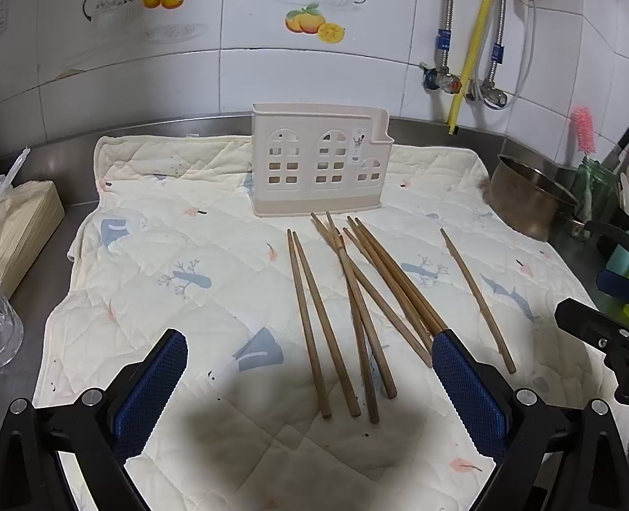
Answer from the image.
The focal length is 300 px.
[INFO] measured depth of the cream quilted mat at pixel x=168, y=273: 29.8 cm.
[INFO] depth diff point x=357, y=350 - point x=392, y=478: 8.9 cm.
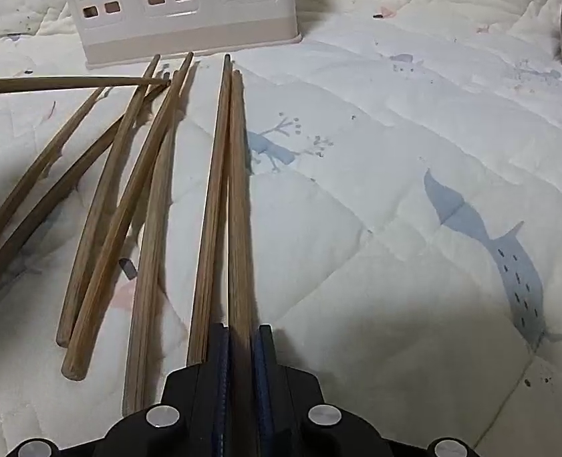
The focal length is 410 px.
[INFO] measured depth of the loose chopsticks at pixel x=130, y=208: 17.0 cm.
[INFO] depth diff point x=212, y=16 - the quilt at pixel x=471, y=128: 8.0 cm.
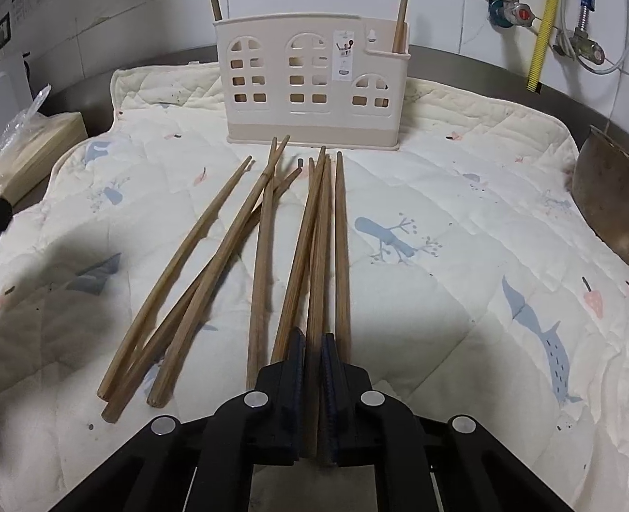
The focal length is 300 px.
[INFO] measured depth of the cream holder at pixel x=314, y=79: 24.9 cm.
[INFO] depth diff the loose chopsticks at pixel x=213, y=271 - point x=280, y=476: 7.2 cm.
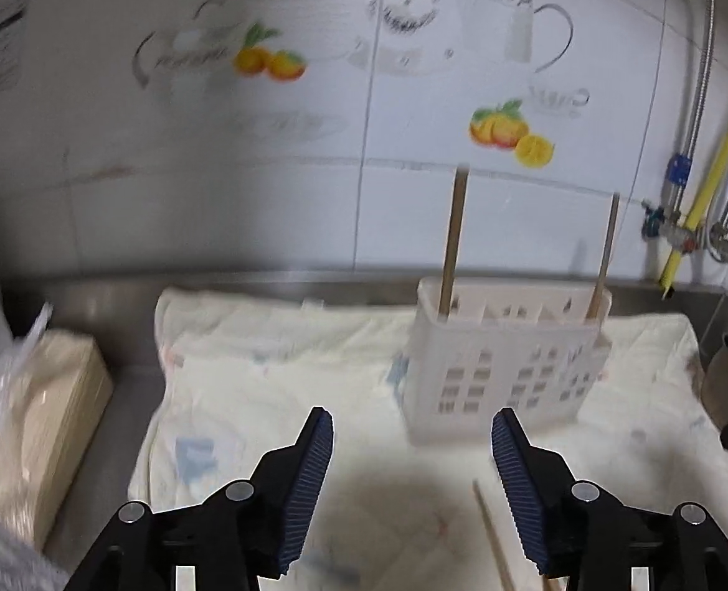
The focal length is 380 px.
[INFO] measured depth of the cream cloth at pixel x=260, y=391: 36.8 cm.
